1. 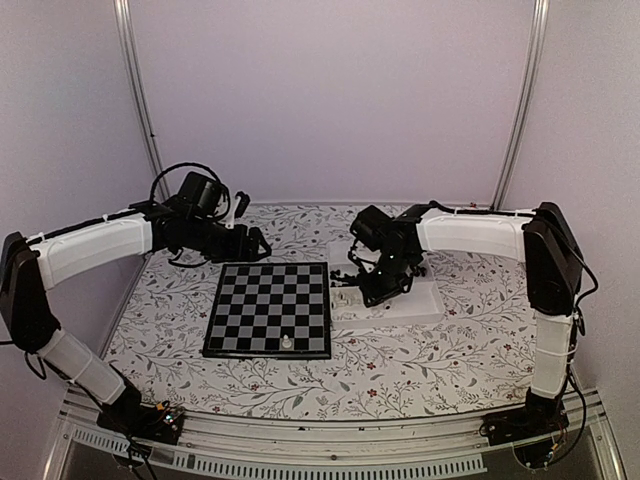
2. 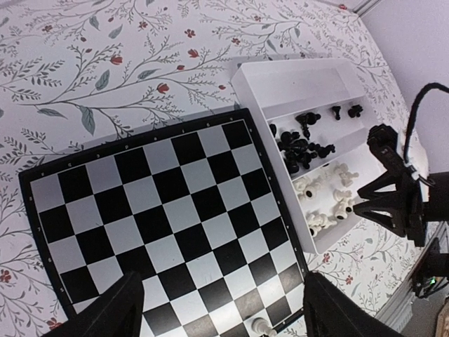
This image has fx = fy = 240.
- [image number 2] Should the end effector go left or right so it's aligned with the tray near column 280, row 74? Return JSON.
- {"answer": "right"}
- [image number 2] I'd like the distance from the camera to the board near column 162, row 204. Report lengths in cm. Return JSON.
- {"answer_cm": 23.4}
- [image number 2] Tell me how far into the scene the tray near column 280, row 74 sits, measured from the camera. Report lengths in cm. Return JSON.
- {"answer_cm": 35.5}
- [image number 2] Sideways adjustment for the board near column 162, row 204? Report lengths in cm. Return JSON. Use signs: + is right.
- {"right_cm": -6.1}
